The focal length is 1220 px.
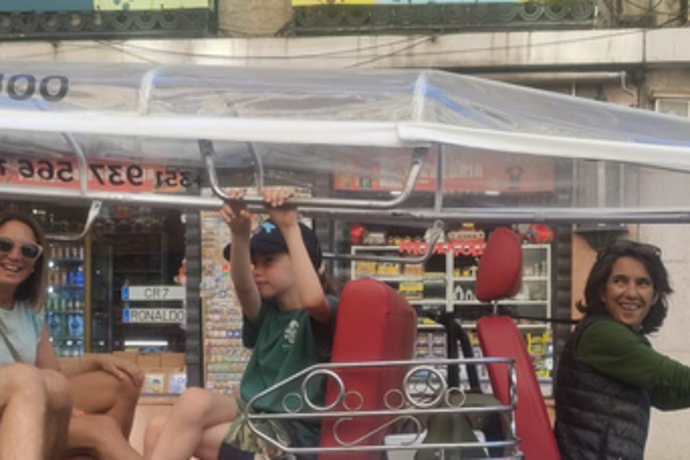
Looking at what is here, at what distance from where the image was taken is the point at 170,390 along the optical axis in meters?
11.8

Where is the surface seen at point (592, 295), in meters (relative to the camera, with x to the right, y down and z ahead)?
(0.91, 0.24, 4.45)

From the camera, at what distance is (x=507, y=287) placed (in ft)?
13.8

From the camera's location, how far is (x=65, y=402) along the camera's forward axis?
4260mm

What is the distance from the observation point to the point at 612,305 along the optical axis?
4.39 metres

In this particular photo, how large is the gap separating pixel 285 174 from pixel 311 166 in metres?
0.18

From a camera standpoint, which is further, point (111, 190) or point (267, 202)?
point (111, 190)

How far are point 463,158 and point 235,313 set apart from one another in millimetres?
7390

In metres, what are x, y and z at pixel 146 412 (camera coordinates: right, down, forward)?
(-1.09, 1.00, 6.65)

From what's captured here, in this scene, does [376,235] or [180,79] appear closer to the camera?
[180,79]

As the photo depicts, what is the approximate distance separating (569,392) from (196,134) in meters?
1.72

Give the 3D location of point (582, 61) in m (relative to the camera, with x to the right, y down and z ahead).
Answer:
(2.19, -1.55, 11.31)

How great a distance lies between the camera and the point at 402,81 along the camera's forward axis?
3.71 m

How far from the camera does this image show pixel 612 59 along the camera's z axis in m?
11.3

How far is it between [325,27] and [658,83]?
125 inches

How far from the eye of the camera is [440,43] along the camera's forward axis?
1154 centimetres

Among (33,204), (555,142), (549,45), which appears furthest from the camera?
(549,45)

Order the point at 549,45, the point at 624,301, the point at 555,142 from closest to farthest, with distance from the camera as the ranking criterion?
the point at 555,142
the point at 624,301
the point at 549,45

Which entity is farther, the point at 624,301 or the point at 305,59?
the point at 305,59

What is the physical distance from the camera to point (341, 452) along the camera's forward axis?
383 centimetres

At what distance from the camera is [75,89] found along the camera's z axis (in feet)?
12.2

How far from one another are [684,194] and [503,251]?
1.05 metres

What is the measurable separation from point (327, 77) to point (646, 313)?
151cm
